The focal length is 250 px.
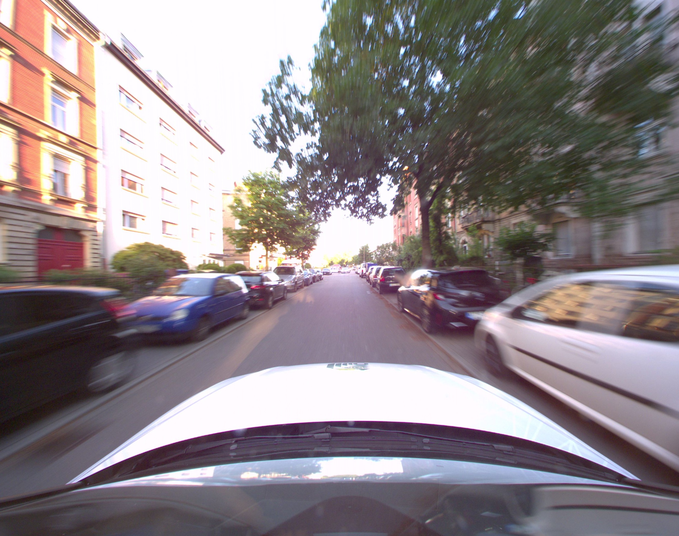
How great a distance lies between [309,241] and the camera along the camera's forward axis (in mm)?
29739

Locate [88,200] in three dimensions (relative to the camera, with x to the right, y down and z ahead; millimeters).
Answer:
(-15329, -3880, 15205)

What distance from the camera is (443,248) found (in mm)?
14368

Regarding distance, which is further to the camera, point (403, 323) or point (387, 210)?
point (387, 210)

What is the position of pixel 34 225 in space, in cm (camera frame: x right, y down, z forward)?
(-1521, -197, 1247)

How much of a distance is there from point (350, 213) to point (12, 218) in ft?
51.2

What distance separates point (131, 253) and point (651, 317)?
20.9 meters

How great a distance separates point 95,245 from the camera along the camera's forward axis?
15500 millimetres

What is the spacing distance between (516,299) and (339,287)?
1595cm

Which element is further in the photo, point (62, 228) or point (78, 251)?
point (78, 251)

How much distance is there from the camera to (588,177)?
5.24 meters

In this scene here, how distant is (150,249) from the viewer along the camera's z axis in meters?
16.2

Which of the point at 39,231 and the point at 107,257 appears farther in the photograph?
the point at 107,257

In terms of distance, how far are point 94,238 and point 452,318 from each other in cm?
2039

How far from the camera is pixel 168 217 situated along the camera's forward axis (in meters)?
21.9

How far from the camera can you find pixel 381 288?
13.4 metres

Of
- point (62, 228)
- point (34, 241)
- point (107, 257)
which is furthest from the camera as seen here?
point (107, 257)

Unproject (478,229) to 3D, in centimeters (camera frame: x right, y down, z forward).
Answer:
(1168, -313, 2204)

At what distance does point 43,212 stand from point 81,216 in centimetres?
181

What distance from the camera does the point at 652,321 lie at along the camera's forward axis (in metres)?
1.85

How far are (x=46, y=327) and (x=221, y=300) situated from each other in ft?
12.3

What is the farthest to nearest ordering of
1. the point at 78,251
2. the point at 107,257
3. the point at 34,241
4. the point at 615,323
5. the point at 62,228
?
the point at 107,257 → the point at 78,251 → the point at 62,228 → the point at 34,241 → the point at 615,323

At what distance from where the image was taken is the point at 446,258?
13.8 metres
